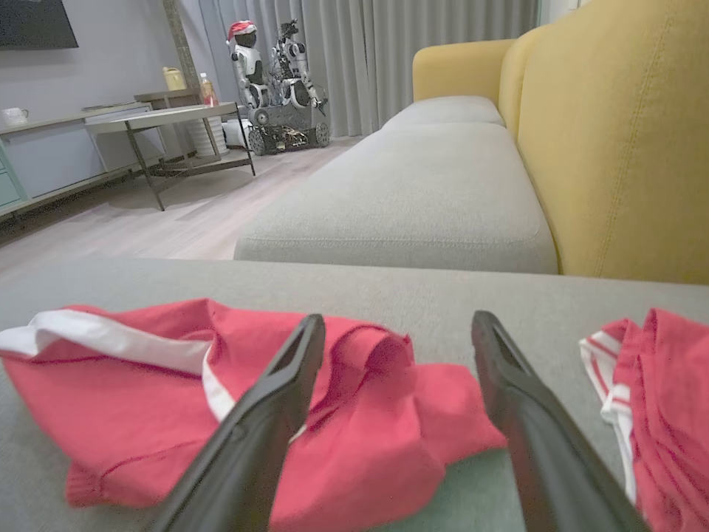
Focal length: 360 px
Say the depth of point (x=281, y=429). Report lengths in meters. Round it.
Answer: 0.08 m
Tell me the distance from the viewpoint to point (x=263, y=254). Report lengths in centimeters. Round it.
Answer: 65 cm
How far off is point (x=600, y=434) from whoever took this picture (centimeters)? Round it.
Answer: 18 cm
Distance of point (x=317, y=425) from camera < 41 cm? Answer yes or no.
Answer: yes
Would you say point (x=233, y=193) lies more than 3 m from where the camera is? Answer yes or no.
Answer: no
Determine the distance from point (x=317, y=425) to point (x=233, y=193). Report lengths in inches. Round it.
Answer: 89 in
